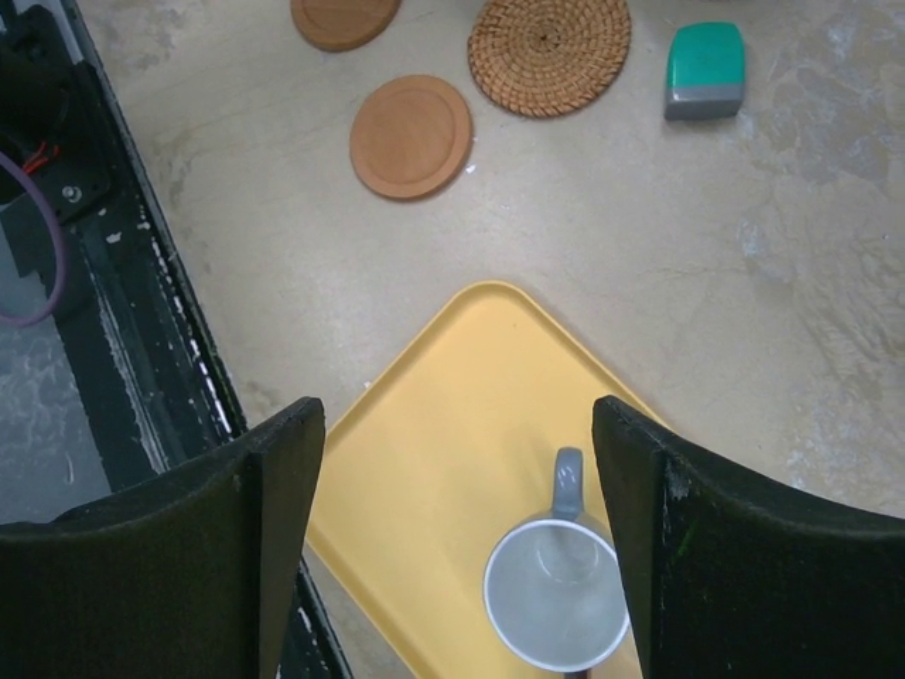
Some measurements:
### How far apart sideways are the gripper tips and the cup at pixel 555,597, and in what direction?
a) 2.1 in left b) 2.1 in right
b)

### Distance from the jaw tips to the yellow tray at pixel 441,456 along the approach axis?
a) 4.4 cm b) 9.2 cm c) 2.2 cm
b)

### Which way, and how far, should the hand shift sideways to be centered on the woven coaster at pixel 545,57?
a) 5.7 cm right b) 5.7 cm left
a)

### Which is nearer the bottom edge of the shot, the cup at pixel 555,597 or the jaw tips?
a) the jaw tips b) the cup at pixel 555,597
b)

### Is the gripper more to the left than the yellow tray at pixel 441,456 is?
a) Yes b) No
b)

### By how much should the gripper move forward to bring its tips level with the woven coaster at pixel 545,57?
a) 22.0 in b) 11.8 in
b)

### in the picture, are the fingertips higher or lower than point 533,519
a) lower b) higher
b)

